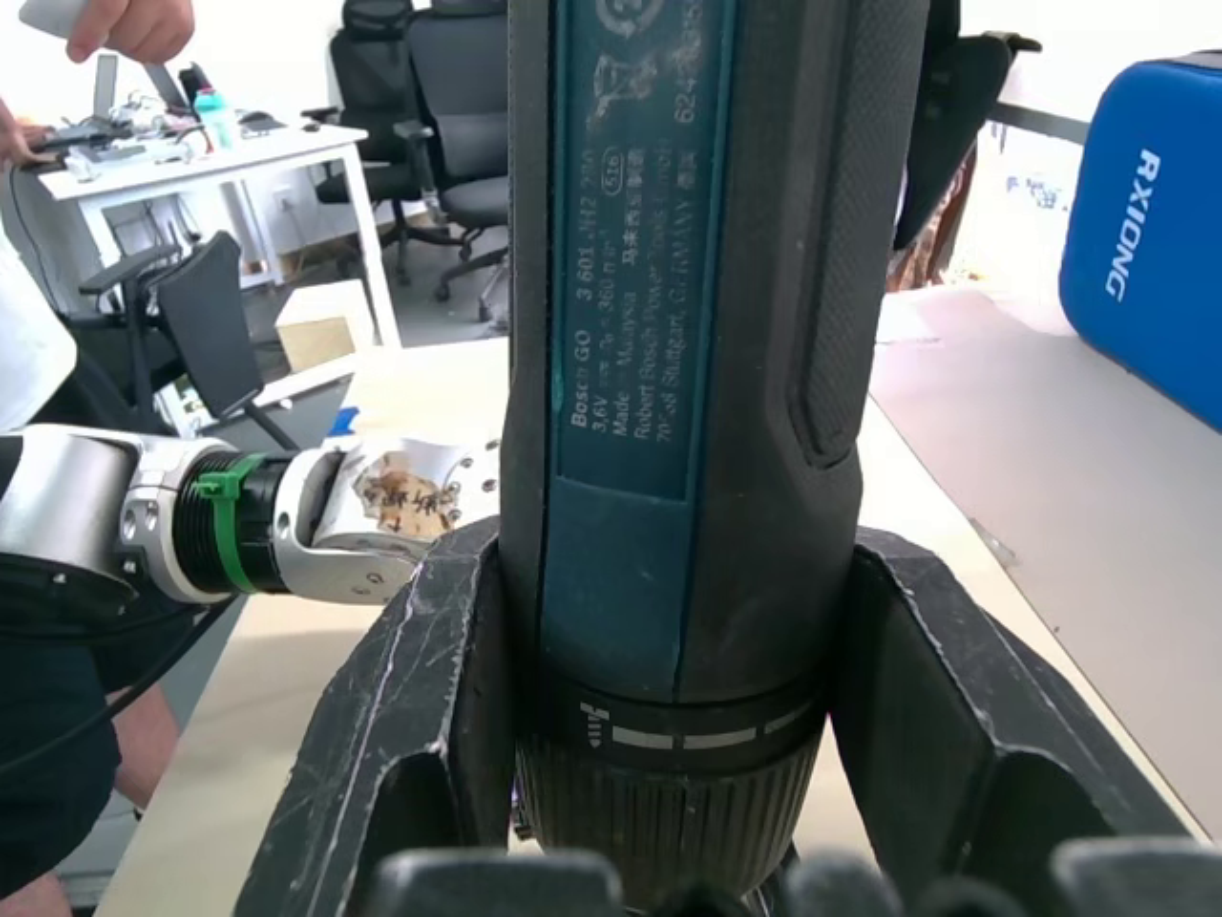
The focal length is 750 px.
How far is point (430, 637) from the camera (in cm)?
6.5
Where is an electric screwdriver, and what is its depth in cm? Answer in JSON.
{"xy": [711, 148], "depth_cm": 5.7}
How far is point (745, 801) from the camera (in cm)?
8.0
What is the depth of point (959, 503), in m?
0.42
